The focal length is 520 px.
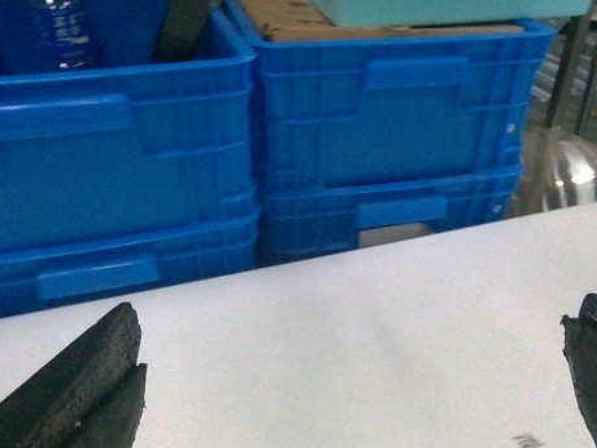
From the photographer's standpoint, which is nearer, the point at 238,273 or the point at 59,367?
the point at 59,367

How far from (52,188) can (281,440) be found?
0.277 metres

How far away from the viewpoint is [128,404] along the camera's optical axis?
10.0 centimetres

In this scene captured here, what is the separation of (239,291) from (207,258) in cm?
5.4

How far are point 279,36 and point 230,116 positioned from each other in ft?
0.335

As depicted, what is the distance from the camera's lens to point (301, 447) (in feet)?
1.180

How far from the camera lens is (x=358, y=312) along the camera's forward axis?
47.1cm

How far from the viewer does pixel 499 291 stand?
1.621 ft

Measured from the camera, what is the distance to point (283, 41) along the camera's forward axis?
475mm

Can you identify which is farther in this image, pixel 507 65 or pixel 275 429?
pixel 507 65

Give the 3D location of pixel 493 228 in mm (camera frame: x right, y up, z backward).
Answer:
(219, -5, -579)

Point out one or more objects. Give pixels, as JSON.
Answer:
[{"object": "water bottle", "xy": [61, 19]}]

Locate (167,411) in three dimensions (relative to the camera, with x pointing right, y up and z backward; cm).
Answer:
(-9.5, -13.7, -38.9)

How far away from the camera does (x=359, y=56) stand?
19.30 inches

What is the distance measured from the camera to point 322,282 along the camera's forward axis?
0.505 m

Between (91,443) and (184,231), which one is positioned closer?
(91,443)

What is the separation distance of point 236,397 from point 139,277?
162 millimetres

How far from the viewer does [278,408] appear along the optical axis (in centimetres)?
38.8
